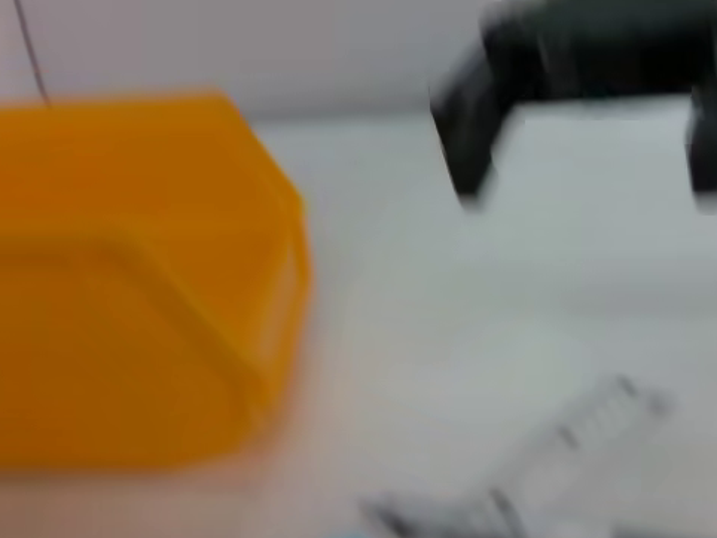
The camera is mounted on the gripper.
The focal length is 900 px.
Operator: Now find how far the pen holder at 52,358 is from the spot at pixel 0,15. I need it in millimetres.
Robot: 468 millimetres
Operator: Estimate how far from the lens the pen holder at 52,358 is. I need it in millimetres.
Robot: 355 millimetres
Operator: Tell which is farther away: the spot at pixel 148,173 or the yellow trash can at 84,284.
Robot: The spot at pixel 148,173
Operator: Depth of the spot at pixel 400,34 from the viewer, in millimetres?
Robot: 732 millimetres
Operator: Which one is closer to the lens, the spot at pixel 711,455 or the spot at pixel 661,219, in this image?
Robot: The spot at pixel 711,455
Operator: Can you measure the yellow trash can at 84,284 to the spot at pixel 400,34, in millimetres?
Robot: 466 millimetres
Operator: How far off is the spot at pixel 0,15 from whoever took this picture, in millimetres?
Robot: 720 millimetres
